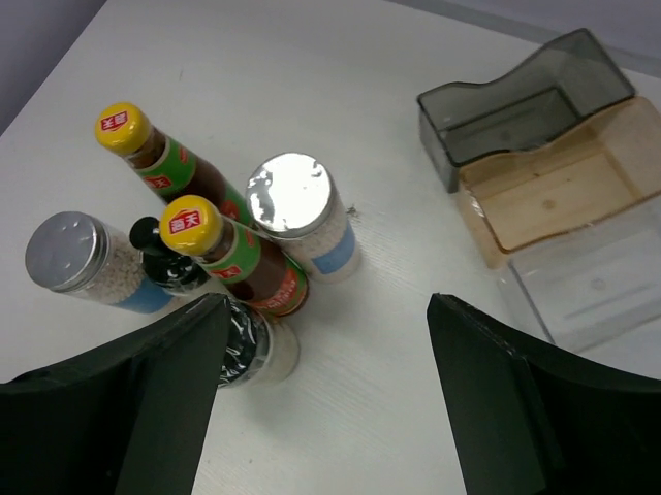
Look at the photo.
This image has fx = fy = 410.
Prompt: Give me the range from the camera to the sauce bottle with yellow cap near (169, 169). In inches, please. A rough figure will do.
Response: Estimated at 11 inches.

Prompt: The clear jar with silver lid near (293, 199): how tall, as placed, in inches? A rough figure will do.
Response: It's 6 inches tall.

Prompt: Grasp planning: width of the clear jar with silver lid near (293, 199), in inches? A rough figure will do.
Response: Around 2 inches, I'd say.

